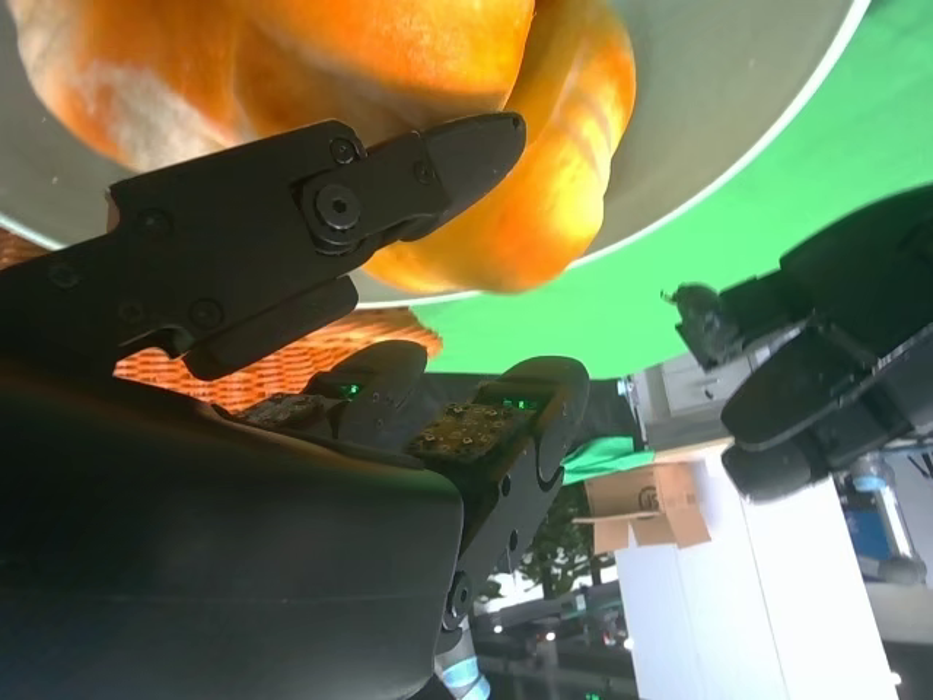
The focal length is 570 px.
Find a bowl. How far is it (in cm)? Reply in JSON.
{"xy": [731, 69], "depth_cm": 15.9}
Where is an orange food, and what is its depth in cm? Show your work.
Location: (559, 98)
Edge pixels: (456, 287), (624, 29)
Size in the image = sqrt((624 - 456)^2 + (287 - 29)^2) = 308 px
True size: about 8.0 cm
Distance from the camera = focal length * true size / size in the image = 570 * 8.0 / 308 = 14.8 cm
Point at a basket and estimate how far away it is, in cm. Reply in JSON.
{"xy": [286, 371], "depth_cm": 40.8}
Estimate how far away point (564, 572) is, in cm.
443.4
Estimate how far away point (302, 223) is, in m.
0.078
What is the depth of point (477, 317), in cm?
52.3
